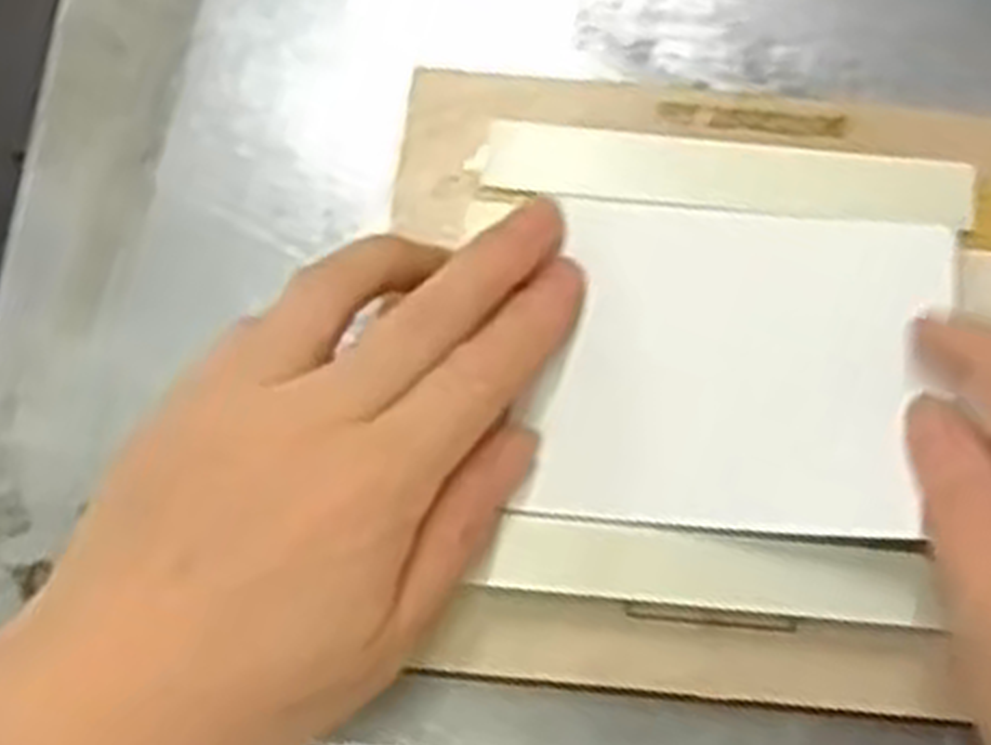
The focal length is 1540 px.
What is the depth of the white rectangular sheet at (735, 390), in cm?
38.0
